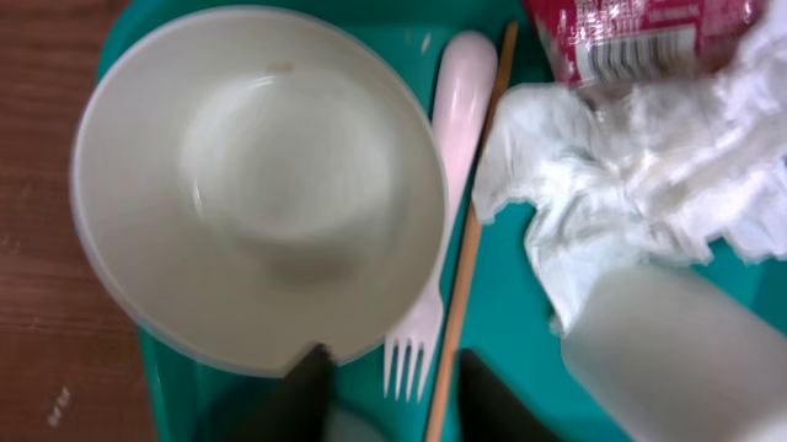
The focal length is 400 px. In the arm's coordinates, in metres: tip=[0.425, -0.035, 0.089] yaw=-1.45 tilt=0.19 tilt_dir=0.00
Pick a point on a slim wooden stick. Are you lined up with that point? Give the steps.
Slim wooden stick: at (471, 238)
Spot straight below the gripper: (388, 261)
Error right in the image ≈ 0.037 m
Error up in the image ≈ 0.005 m
Image right, in the arm's axes = (cos(yaw), sin(yaw)) = (cos(-1.45), sin(-1.45)) = (0.121, -0.993)
Image up, in the arm's axes = (-sin(yaw), cos(yaw)) = (0.993, 0.121)
Move = error right × image right + error up × image up = 0.037 × (0.121, -0.993) + 0.005 × (0.993, 0.121) = (0.009, -0.036) m
Goal = tip + move = (0.425, -0.035) + (0.009, -0.036) = (0.434, -0.071) m
Distance to move = √(0.009² + (-0.036)²) = 0.037 m
Lined up (within 0.02 m)? 0.037 ≥ 0.02, so no
